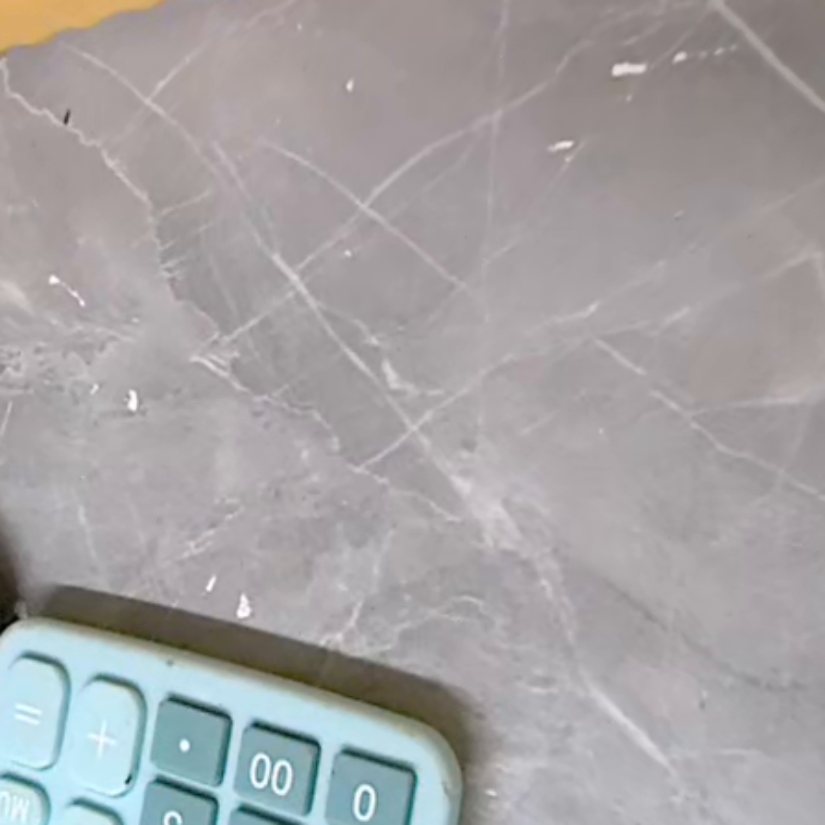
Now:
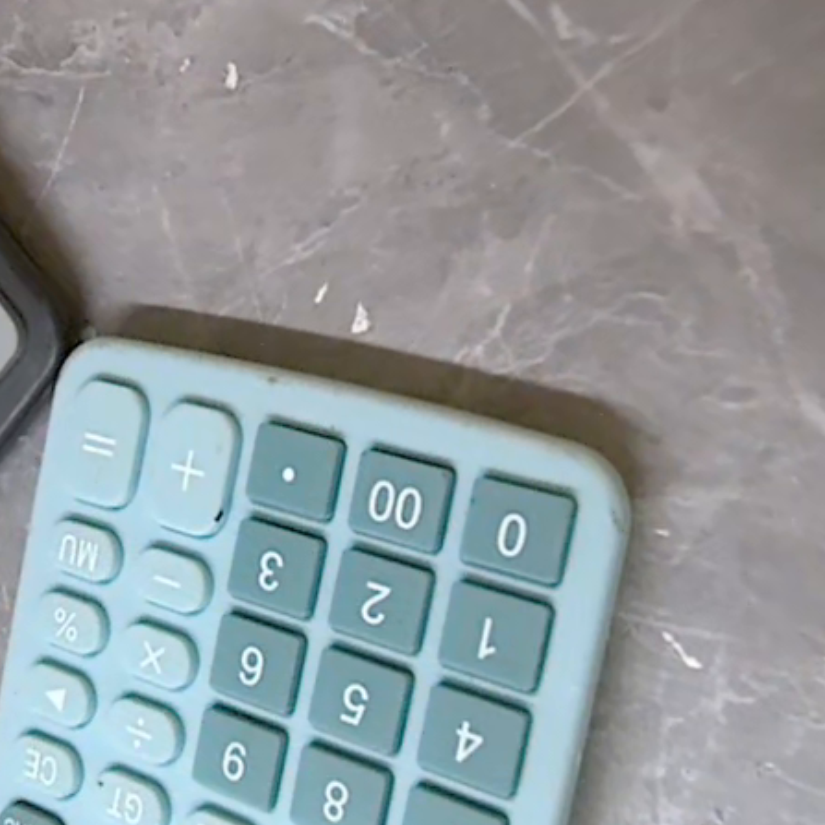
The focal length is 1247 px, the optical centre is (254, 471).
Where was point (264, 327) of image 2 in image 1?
[165, 609]
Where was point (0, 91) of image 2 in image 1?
out of view
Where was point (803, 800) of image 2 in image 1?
out of view
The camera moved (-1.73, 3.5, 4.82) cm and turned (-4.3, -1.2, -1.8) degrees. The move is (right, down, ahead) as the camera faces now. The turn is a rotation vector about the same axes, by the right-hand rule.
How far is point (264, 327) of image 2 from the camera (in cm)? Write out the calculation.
Same point in image 1: (165, 609)
Lens distortion: small, but non-square pixels can throw off triangulation
Depth by eye ≈ 25.2 cm
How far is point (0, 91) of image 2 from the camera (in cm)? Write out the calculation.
Same point in image 1: out of view, so can't triangulate
Depth by eye ≈ 28.0 cm
